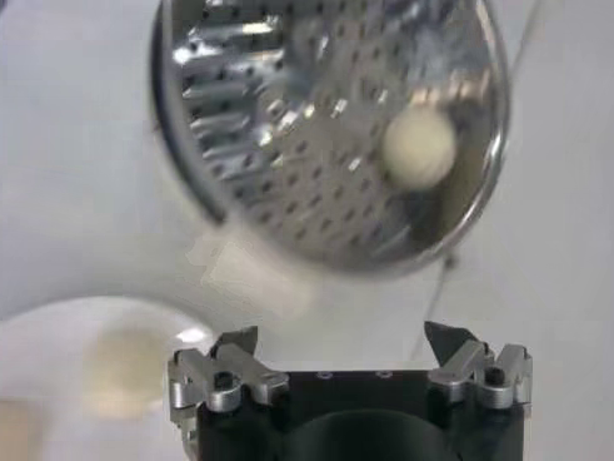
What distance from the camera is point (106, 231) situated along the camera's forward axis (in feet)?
1.384

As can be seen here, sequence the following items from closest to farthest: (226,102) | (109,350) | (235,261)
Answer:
(235,261) → (226,102) → (109,350)

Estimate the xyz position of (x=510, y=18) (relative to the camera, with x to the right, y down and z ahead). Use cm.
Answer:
(34.6, -35.9, 68.3)

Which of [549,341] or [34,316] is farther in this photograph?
[549,341]

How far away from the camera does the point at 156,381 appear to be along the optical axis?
42.9 cm

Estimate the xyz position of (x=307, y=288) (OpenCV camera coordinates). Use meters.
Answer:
(0.000, 0.042, 0.294)

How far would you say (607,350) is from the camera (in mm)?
398

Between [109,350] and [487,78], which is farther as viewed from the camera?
[109,350]

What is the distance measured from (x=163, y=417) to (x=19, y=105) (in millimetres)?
334

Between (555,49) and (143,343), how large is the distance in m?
0.724

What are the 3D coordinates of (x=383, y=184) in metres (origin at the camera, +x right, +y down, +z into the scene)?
(0.073, -0.043, 0.391)

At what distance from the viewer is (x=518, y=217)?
55.6cm

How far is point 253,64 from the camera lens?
33.6 cm

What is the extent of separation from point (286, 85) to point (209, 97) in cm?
6.8

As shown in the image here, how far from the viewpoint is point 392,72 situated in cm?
39.6

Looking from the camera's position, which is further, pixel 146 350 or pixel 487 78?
pixel 146 350

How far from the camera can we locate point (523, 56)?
27.07 inches

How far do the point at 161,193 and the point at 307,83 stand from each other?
7.78 inches

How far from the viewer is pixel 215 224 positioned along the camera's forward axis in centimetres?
31.2

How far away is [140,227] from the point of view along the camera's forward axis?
435mm

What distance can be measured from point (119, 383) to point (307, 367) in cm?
21.0

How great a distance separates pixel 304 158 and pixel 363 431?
0.259 metres

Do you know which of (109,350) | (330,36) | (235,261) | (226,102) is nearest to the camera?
(235,261)
